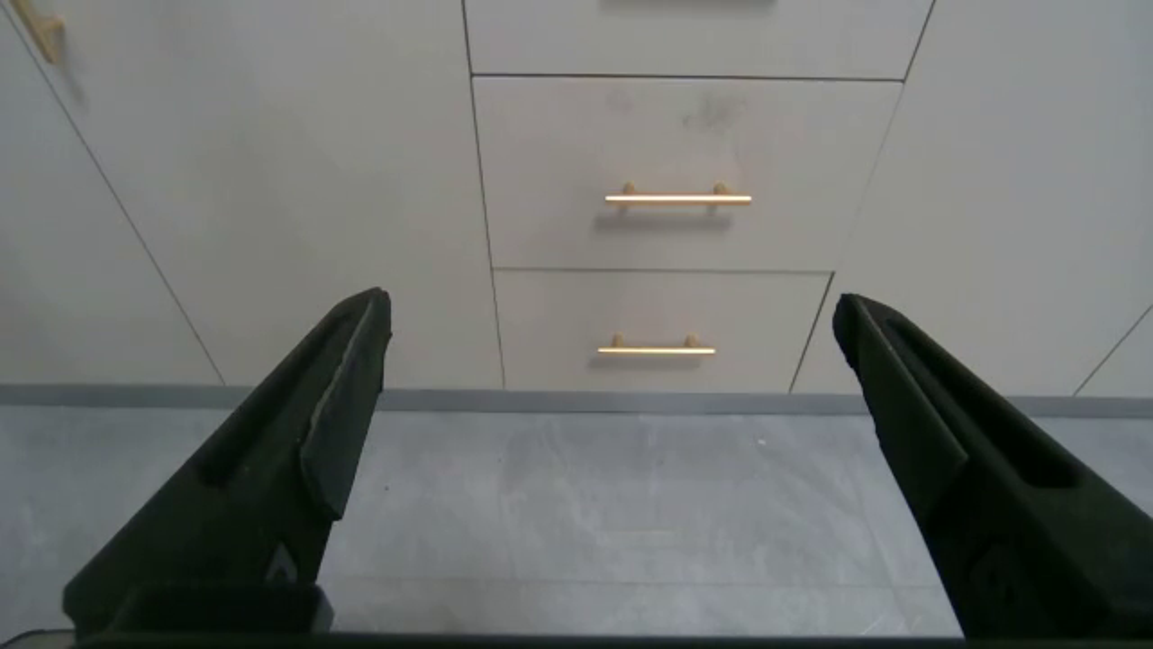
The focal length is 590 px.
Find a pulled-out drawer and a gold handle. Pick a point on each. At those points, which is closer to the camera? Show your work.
Pulled-out drawer: pixel (674, 332), depth ≈ 81.5 cm
Gold handle: pixel (42, 35), depth ≈ 54.0 cm
Compare the depths: 54.0 < 81.5
Closer: gold handle
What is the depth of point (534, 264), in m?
0.73
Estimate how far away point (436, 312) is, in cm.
78.7
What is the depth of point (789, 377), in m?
0.89
